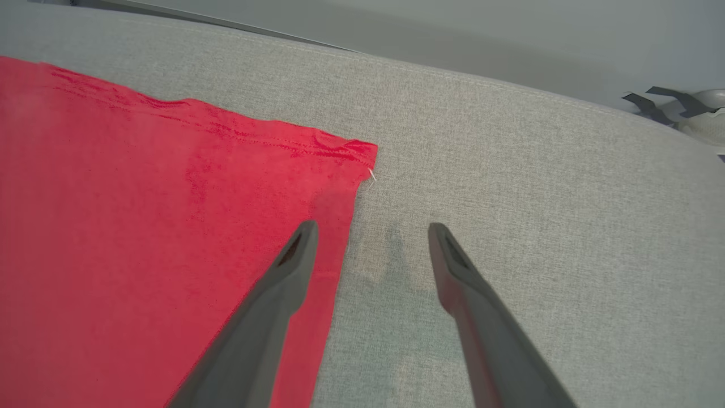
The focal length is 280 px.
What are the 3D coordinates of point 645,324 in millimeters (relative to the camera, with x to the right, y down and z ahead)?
(222, 94, 205)

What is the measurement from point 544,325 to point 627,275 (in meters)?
0.082

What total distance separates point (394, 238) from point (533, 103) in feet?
0.514

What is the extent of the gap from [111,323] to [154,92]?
15.9 centimetres

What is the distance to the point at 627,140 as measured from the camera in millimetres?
223

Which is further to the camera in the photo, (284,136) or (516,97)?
(516,97)

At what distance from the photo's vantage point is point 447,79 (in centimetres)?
21.4

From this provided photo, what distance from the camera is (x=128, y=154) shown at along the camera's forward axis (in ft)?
0.613

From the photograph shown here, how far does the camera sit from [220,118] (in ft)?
0.638

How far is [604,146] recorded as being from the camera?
22.0 cm

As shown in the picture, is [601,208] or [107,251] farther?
[601,208]

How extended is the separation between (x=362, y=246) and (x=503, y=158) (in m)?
0.126

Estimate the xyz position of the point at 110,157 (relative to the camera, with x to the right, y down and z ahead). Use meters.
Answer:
(-0.172, -0.032, 0.186)

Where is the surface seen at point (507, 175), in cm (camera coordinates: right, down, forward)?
(10.9, -2.1, 20.6)

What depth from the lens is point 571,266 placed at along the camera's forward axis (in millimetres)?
202

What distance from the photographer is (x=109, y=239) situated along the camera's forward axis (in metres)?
0.178

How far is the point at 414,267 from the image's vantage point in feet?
0.629

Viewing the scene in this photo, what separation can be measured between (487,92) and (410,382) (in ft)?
0.723

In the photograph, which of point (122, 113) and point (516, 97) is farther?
point (516, 97)

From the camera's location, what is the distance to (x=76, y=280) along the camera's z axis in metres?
0.173

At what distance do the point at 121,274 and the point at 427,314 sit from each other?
0.668 ft
